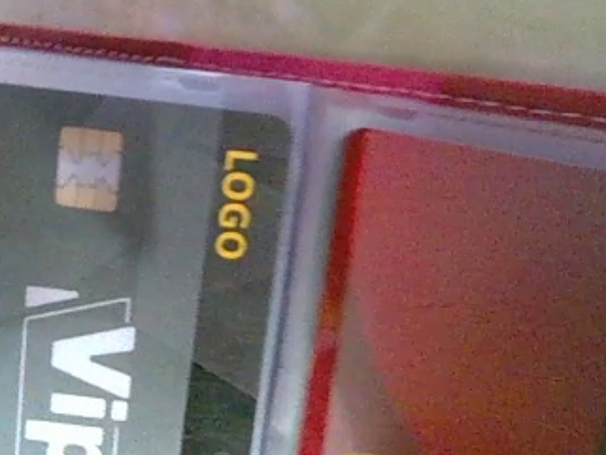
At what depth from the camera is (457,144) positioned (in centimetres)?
8.7

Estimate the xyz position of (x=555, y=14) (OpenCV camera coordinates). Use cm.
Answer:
(2.9, -2.4, 8.6)

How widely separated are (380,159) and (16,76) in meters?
0.050

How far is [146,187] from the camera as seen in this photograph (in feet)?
0.326

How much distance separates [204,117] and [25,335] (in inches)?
1.60

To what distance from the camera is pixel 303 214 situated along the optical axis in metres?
0.100

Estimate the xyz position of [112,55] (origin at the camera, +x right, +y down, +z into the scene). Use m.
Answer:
(-0.032, -0.029, 0.122)

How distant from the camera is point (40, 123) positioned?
0.319ft

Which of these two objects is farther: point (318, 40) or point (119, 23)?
point (119, 23)

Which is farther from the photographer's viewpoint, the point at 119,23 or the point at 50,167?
the point at 119,23

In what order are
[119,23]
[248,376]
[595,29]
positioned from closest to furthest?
[595,29], [248,376], [119,23]

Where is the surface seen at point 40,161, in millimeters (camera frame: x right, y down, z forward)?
(-36, -9, 98)

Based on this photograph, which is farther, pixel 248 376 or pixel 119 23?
pixel 119 23

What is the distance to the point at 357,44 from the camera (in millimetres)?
100

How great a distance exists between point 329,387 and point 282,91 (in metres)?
0.040

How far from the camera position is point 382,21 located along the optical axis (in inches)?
3.85

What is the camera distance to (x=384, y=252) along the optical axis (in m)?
0.093

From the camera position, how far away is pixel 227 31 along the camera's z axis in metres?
0.112

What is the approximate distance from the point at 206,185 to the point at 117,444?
0.133 feet

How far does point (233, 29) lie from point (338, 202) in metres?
0.035

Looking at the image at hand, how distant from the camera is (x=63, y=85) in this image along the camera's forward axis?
9.6 cm

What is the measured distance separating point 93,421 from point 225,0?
66 mm

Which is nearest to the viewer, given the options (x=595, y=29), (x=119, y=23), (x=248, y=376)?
(x=595, y=29)
